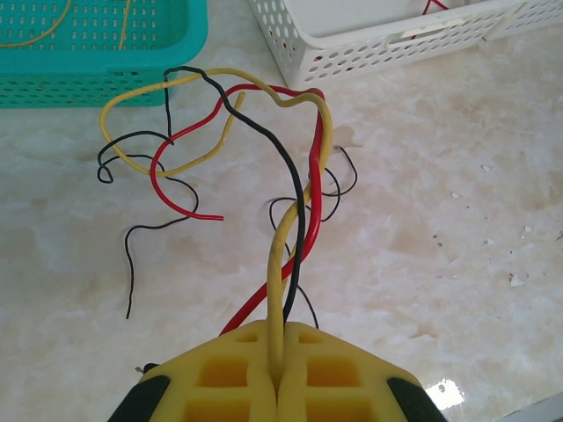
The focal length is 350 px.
Would you say the point at x=47, y=242 lies more than 8 inches from where the camera is?
A) Yes
B) No

A) Yes

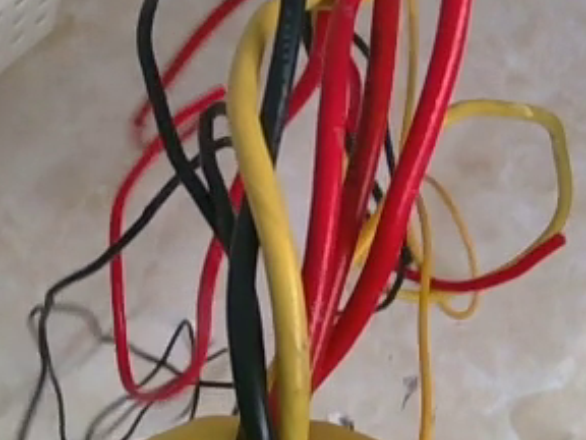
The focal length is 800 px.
Would you say the point at x=548, y=410 lies more than 20 inches from where the camera is?
A) Yes
B) No

B) No

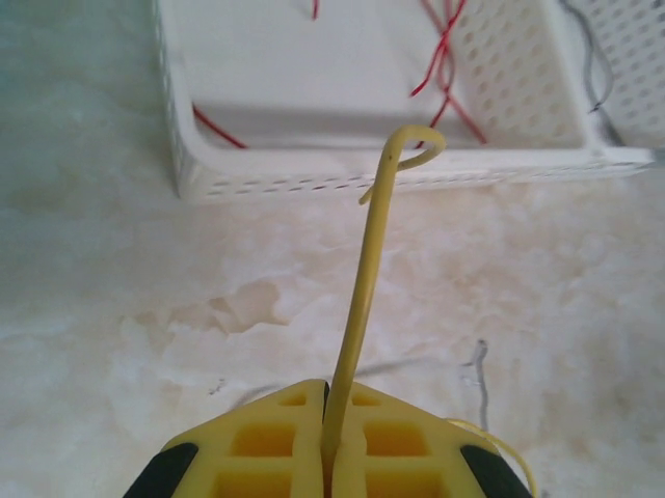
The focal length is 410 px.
Would you say the point at x=463, y=193 lies more than 25 inches from where the camera is?
A) No
B) Yes

A) No

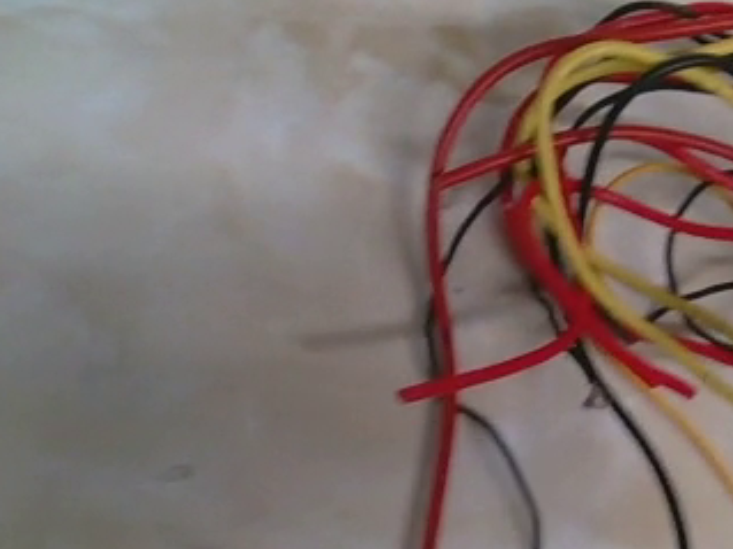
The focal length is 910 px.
Would you say the point at x=571, y=155 lies more than 10 inches from where the camera is?
A) No
B) Yes

A) No

